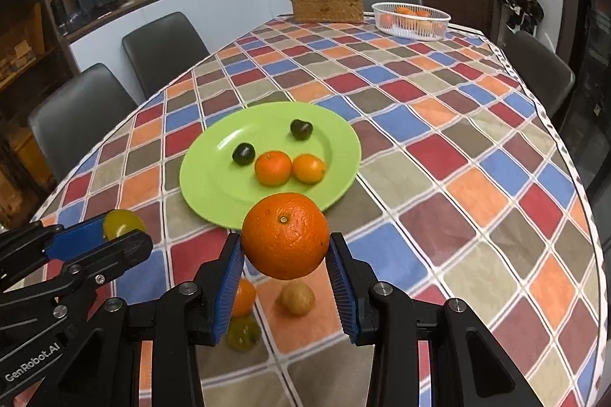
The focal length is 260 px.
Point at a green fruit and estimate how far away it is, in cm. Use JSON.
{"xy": [244, 332], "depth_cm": 16.2}
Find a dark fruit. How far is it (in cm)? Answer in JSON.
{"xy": [244, 154], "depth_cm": 30.7}
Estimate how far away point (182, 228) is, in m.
0.267
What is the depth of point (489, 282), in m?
0.167
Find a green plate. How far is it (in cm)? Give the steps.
Position in the image: (221, 190)
Endpoints: (180, 182), (359, 142)
Span in the image = √((359 − 180)² + (182 − 142)²) = 183 px
Real span ≈ 21.8 cm
Distance = focal length × real span ÷ span in the image = 260 × 21.8 ÷ 183 = 31.0 cm
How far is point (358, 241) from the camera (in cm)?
22.8
